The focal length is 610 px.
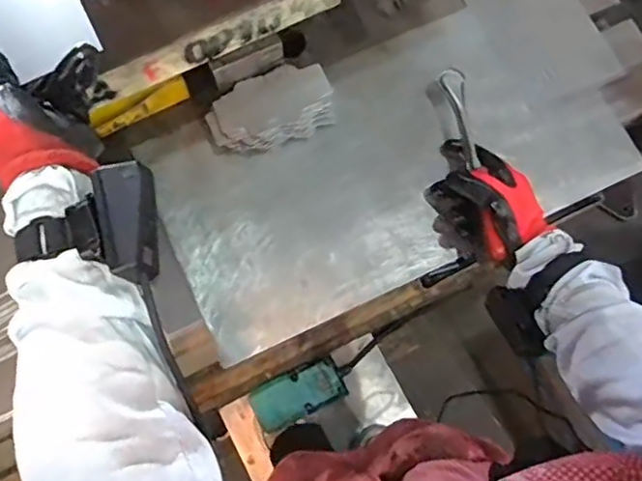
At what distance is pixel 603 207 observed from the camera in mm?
1788

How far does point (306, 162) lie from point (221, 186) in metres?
0.095

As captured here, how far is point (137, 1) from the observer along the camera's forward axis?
0.569 metres

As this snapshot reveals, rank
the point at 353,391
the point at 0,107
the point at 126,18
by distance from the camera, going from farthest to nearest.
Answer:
the point at 353,391 → the point at 126,18 → the point at 0,107

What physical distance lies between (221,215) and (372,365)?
88.5 centimetres

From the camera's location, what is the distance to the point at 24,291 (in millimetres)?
363

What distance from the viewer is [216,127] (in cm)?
62.5

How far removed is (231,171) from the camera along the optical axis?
25.78 inches

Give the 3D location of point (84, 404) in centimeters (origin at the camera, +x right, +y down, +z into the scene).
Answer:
(-12.5, 8.7, 32.2)

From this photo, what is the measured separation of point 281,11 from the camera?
0.577 meters

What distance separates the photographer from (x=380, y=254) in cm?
64.0

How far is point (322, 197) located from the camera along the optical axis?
0.656 metres

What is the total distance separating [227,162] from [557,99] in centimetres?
37.4

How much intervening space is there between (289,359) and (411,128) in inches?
32.28

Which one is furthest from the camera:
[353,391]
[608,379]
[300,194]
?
[353,391]

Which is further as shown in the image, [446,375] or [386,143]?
[446,375]

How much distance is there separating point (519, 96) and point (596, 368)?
33.2cm

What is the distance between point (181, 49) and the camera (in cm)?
55.7

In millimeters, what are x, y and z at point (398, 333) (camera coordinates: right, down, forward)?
(183, 219, 1428)

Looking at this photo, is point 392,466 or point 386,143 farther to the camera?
point 386,143

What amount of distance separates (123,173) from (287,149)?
309 millimetres

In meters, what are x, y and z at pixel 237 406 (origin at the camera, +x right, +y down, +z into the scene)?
(-0.191, 0.379, 1.391)

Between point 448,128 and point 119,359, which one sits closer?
point 119,359
